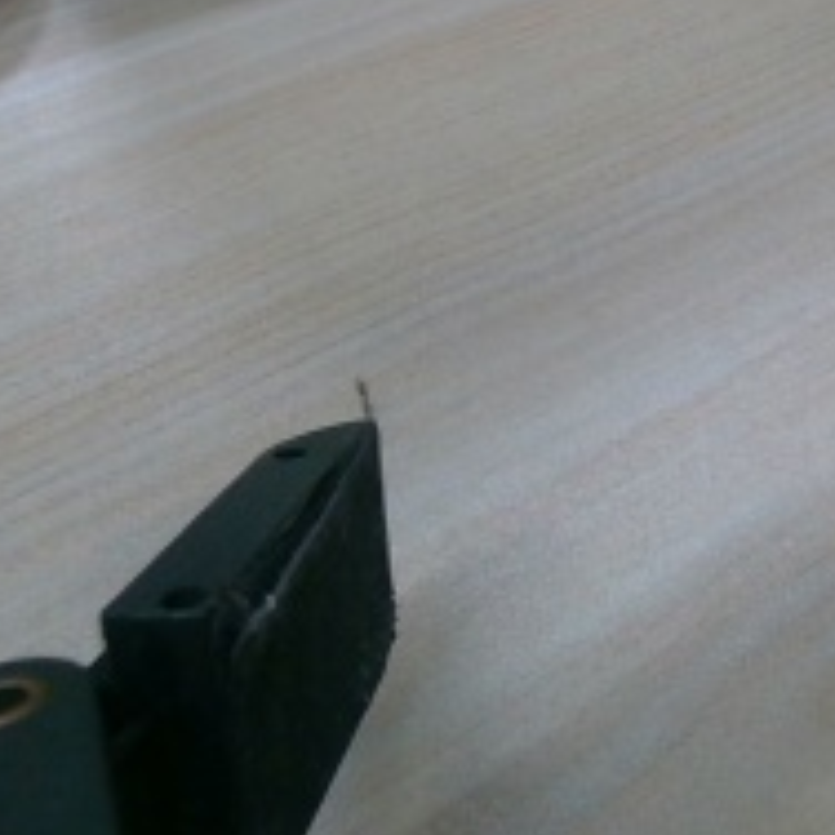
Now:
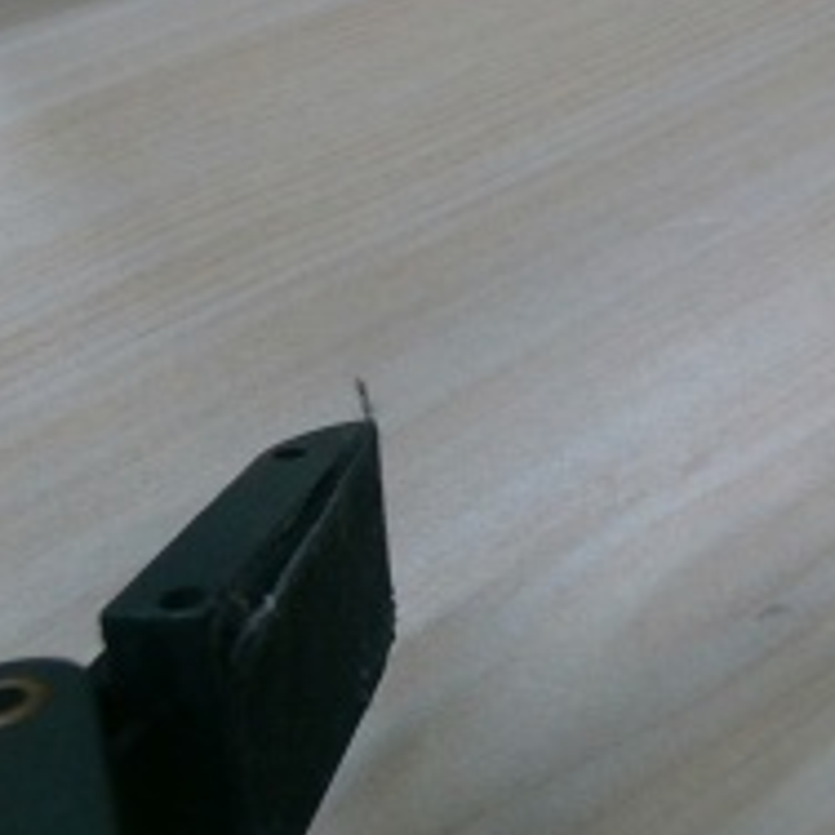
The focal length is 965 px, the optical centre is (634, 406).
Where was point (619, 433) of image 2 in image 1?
[792, 489]
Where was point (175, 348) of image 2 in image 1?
[323, 381]
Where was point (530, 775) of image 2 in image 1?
out of view
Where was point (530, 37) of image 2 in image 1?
[680, 54]
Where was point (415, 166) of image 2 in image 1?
[566, 190]
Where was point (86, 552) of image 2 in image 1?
hidden
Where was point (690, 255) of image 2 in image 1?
out of view
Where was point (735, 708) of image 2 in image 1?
out of view
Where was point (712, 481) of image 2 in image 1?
out of view
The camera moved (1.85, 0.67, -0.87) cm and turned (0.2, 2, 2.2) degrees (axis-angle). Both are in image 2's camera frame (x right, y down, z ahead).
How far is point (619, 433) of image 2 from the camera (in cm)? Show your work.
Match in image 1: (792, 489)
Lens distortion: small
Without the rotation = (792, 489) rotated by (-0.2, -2, -2.2) degrees = (761, 487)
Disparity in x = 761 - 619 = 142 px
Pixels from centre = 761 - 634 = 127 px
Depth = (focal length × move right - pixels from centre × move ahead) / disparity = (965 × 1.85 - 127 × (-0.87)) / 142 = (1785.25 - (-110.49)) / 142 = 1895.74 / 142 = 13.4 cm
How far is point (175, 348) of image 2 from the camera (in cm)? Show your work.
Match in image 1: (323, 381)
Lens distortion: small
Without the rotation = (323, 381) rotated by (-0.2, -2, -2.2) degrees = (285, 397)
Disparity in x = 285 - 175 = 110 px
Pixels from centre = 285 - 634 = -349 px
Depth = (focal length × move right - pixels from centre × move ahead) / disparity = (965 × 1.85 - (-349) × (-0.87)) / 110 = (1785.25 - 303.63) / 110 = 1481.62 / 110 = 13.5 cm
